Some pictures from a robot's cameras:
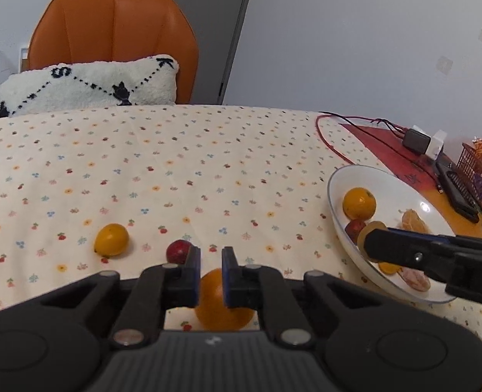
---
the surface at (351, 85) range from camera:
1045 millimetres
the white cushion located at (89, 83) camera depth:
559 millimetres
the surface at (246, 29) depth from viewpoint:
1622 millimetres
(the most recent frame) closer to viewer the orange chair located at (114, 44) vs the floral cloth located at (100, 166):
the floral cloth
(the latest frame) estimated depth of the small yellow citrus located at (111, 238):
191 millimetres
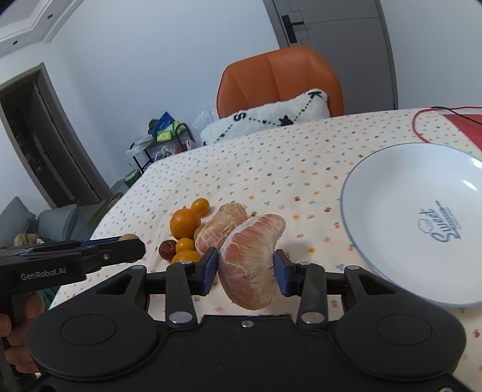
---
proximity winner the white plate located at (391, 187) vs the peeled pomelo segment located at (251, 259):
the peeled pomelo segment
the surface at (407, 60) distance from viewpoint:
997 millimetres
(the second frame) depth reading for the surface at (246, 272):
116 millimetres
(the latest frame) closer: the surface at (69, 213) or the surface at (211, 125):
the surface at (211, 125)
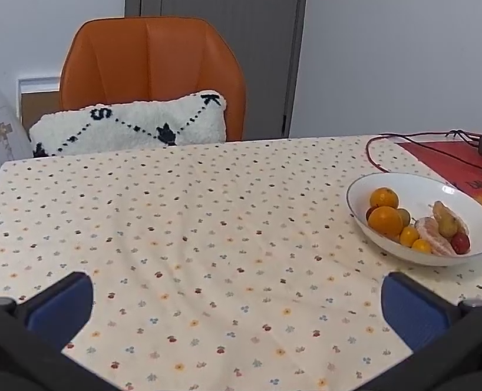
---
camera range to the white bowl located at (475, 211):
539 millimetres
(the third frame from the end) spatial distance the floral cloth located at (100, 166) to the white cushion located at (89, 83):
421 millimetres
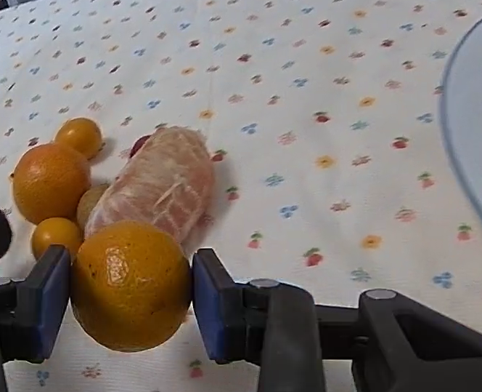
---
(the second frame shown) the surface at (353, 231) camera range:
163 millimetres
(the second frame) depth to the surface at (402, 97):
1308 millimetres
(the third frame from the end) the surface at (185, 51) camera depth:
1523 millimetres
